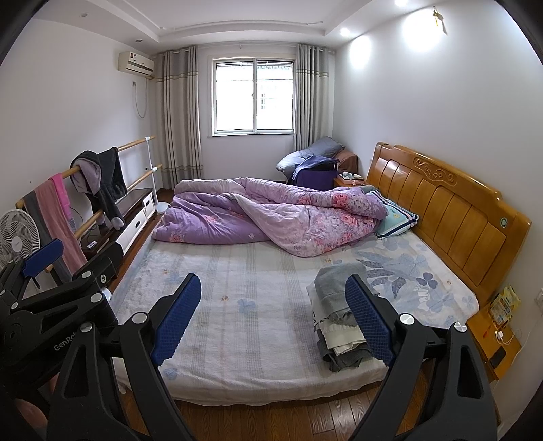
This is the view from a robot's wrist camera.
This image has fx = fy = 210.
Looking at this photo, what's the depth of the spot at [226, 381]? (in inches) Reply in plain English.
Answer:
The spot at [226, 381] appears at a camera distance of 22 in.
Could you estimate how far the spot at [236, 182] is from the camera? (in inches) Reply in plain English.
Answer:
The spot at [236, 182] appears at a camera distance of 74 in.
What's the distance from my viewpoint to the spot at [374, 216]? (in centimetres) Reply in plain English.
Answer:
From the lens, the spot at [374, 216] is about 134 cm away.
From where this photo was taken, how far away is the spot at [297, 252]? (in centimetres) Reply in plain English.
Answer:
Looking through the camera, the spot at [297, 252] is about 124 cm away.
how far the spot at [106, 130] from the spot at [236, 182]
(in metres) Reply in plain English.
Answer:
The estimated distance from the spot at [236, 182] to the spot at [106, 130] is 1.79 m.
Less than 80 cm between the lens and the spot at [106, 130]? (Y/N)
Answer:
N.
